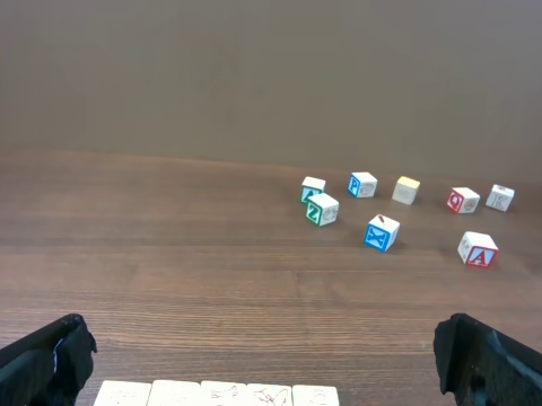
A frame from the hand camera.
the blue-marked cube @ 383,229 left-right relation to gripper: Right
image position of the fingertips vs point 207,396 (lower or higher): Higher
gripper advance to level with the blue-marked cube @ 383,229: 30.3 centimeters
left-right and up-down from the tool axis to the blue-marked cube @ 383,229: 13.4 centimeters to the right, 14.4 centimeters down
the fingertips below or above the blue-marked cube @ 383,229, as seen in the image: Below
